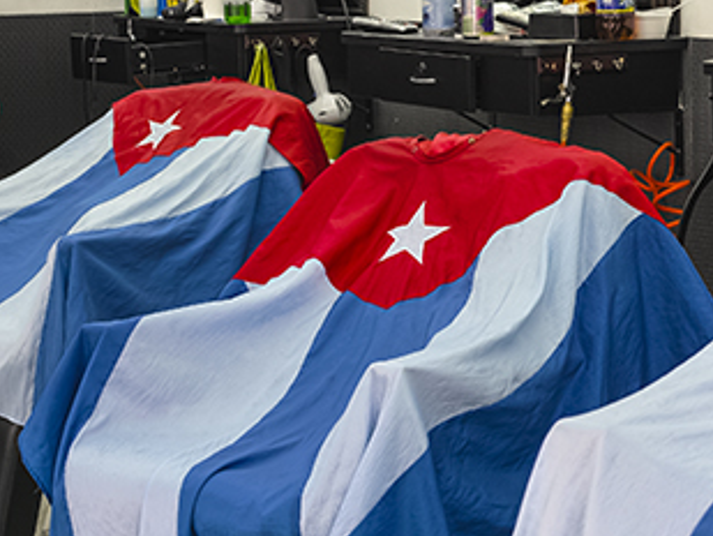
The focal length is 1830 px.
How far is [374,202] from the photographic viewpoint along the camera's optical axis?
3094mm

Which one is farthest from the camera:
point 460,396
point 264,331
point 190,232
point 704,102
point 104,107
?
point 104,107

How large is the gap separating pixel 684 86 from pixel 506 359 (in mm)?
1957

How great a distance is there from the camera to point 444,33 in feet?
15.4

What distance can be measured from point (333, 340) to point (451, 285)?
22cm

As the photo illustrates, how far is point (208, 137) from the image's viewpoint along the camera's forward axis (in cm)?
383

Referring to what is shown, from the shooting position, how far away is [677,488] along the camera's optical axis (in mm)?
2066

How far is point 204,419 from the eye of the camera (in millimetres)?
2904

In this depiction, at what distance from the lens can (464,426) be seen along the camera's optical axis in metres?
2.56

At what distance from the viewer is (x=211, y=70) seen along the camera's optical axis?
5.54 metres

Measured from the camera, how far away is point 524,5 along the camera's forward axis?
4691 millimetres

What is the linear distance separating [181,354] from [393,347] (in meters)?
0.35

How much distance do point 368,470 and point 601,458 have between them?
1.42 ft

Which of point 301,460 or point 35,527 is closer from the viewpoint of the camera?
point 301,460

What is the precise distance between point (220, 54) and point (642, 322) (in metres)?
2.89

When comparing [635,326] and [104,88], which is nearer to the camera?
[635,326]

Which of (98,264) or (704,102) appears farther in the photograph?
(704,102)

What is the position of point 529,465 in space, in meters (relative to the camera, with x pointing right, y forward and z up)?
(0.25, 2.63, -0.28)

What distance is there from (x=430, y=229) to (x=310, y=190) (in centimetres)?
30

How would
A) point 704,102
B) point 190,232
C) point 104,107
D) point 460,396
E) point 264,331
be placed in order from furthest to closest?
1. point 104,107
2. point 704,102
3. point 190,232
4. point 264,331
5. point 460,396

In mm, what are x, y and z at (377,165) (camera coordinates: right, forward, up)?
(36, 3135, 176)

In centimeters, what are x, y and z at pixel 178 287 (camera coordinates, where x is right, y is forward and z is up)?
(-34, 360, -4)

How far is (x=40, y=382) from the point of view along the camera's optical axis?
3383mm
